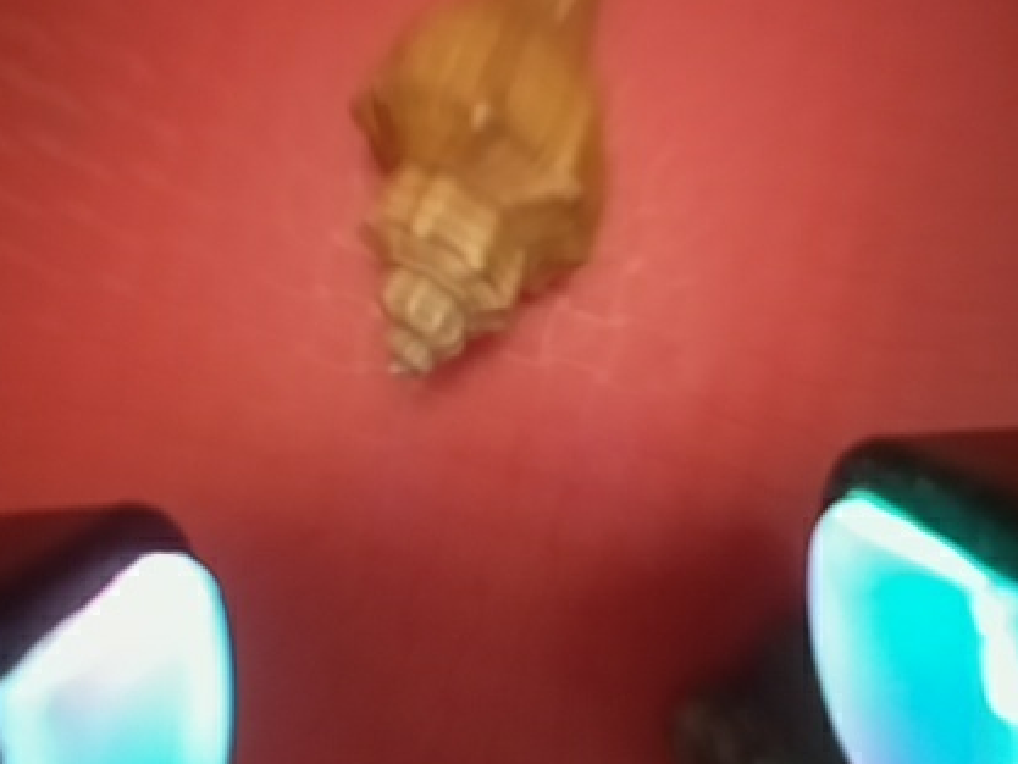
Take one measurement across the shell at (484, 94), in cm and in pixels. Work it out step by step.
Real size: about 3.1 cm
Edges: (370, 87), (597, 102)
Apparent size = sqrt((597 - 370)^2 + (102 - 87)^2) = 227 px
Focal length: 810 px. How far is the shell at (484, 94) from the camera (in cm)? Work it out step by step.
Depth = focal length * real size / apparent size = 810 * 3.1 / 227 = 11.1 cm
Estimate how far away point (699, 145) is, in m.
0.119
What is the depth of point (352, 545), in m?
0.112
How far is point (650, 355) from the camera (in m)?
0.116
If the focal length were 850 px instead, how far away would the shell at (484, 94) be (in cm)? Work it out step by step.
Depth = focal length * real size / apparent size = 850 * 3.1 / 227 = 11.6 cm
